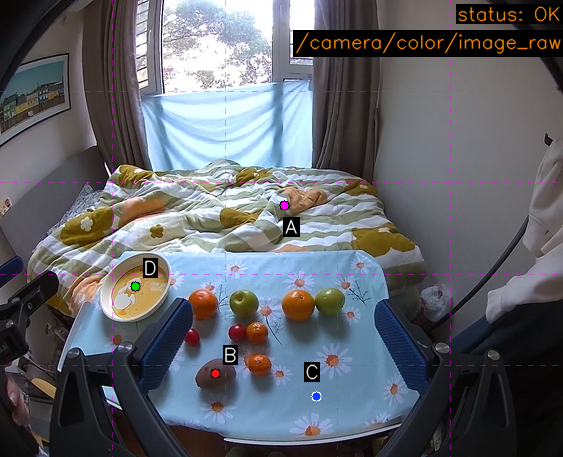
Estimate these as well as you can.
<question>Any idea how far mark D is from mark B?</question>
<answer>0.300 m.</answer>
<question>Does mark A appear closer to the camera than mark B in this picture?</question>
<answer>No.</answer>
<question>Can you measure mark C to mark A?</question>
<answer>0.781 m.</answer>
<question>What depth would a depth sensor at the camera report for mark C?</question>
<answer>0.266 m.</answer>
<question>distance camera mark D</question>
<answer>0.414 m.</answer>
